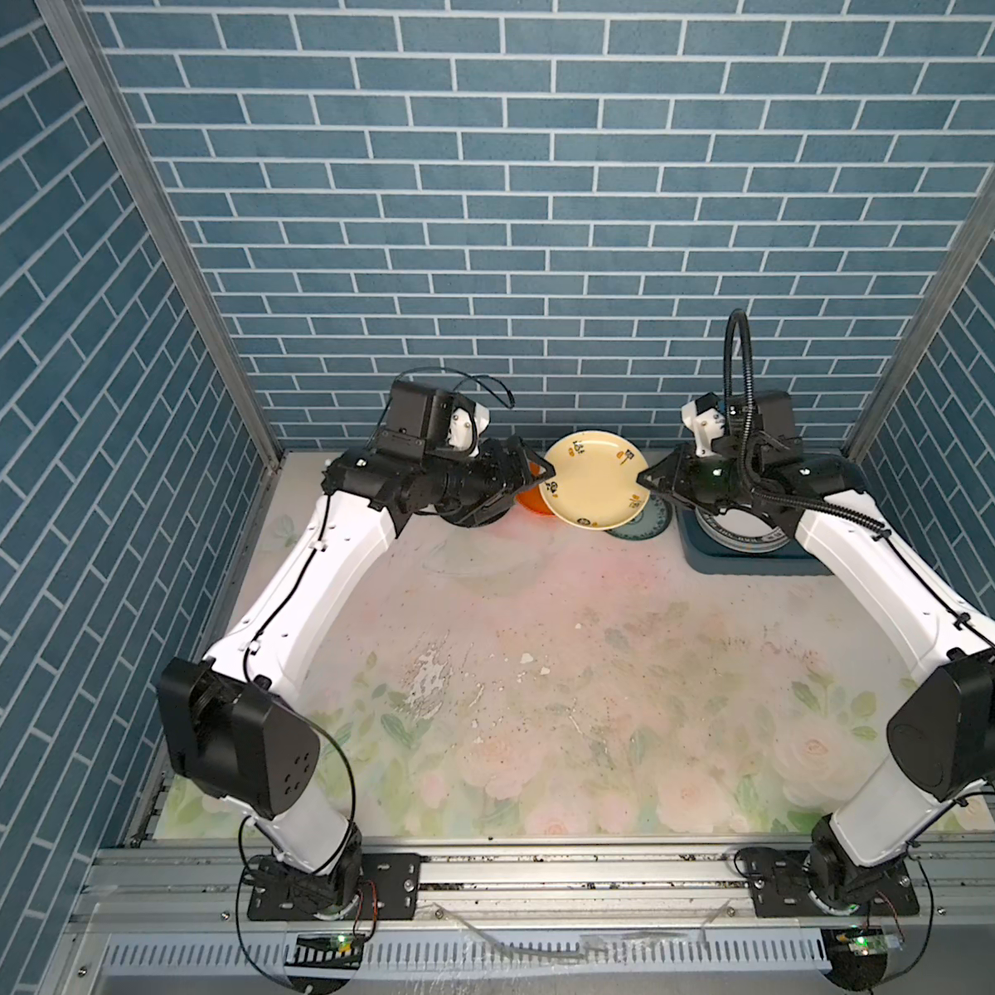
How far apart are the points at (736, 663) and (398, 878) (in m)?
0.565
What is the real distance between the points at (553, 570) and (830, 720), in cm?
48.3
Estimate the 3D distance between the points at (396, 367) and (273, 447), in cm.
34.1
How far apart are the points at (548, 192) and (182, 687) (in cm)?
78.6
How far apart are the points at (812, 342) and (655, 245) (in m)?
0.356
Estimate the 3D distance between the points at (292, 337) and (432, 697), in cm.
67.7
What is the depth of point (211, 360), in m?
1.083
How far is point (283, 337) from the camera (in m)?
1.087
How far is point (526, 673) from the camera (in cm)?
93.8
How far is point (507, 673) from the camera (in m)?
0.943
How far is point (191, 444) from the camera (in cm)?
100.4
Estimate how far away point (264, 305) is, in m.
1.038
